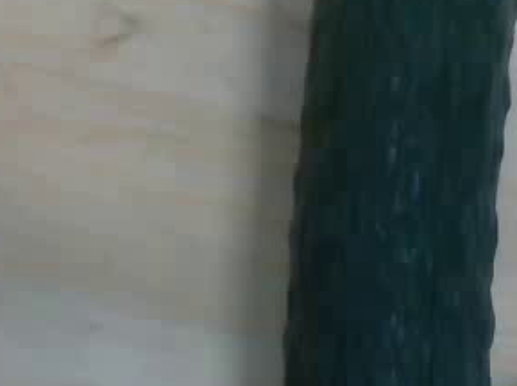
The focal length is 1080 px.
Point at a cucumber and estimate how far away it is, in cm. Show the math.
Location: (389, 333)
Edge pixels: (290, 241), (493, 256)
Apparent size = √((493 − 290)² + (256 − 241)²) = 204 px
Physical size ≈ 3.7 cm
Depth = focal length × physical size ÷ apparent size = 1080 × 3.7 ÷ 204 = 19.6 cm
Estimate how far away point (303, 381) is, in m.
0.19
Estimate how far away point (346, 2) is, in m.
0.20
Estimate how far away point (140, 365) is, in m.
0.22
